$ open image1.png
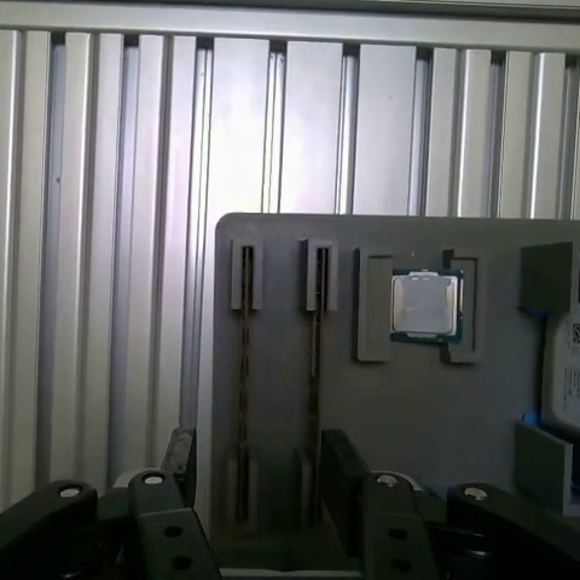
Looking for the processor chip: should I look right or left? right
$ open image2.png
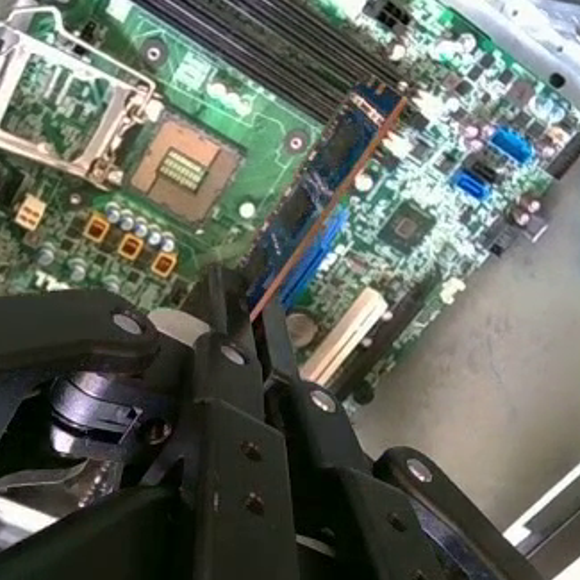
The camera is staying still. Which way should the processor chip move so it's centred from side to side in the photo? right
